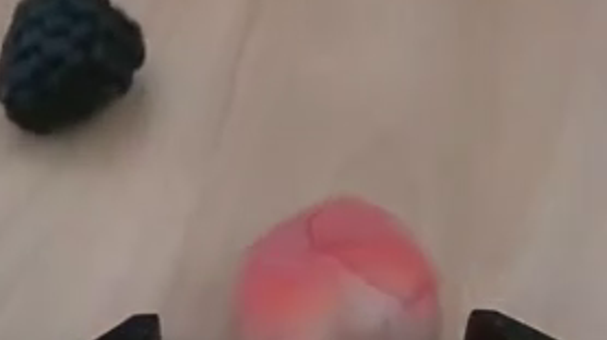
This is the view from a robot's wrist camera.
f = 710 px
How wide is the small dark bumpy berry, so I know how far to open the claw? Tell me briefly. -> I'd estimate 25 millimetres.
